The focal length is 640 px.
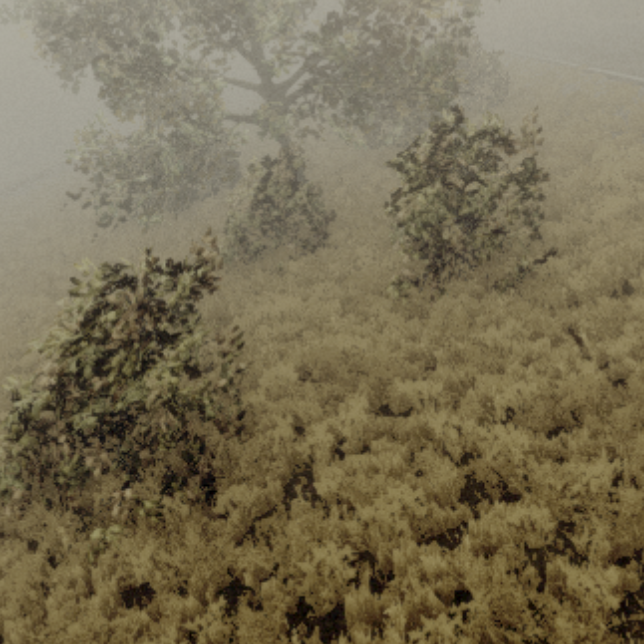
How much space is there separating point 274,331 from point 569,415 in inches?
211

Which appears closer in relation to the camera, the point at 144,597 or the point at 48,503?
the point at 144,597

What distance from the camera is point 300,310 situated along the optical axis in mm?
11967

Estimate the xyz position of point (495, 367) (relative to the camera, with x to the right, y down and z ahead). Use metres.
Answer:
(2.29, 0.53, 9.15)

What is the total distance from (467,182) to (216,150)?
15821mm

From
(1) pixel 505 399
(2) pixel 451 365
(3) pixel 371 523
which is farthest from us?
(2) pixel 451 365

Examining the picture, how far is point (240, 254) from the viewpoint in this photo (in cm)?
1522

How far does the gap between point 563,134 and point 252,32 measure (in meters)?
9.17

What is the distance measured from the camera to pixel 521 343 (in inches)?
368

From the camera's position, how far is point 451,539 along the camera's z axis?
7.17 meters

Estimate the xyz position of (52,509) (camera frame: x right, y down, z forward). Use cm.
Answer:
(-338, 227, 821)

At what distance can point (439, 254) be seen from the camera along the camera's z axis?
34.9 feet

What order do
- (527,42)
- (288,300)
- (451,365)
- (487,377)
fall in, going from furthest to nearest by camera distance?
(527,42) > (288,300) > (451,365) > (487,377)

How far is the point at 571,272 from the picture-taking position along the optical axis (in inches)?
423

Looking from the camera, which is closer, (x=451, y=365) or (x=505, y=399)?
(x=505, y=399)

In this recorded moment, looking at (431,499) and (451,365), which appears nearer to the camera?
(431,499)

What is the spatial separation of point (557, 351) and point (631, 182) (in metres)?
7.41

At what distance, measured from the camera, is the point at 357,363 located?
33.9ft

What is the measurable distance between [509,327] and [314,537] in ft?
14.6

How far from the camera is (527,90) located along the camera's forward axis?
1041 inches

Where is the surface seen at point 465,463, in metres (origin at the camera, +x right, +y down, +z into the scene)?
(1.63, 1.56, 8.10)
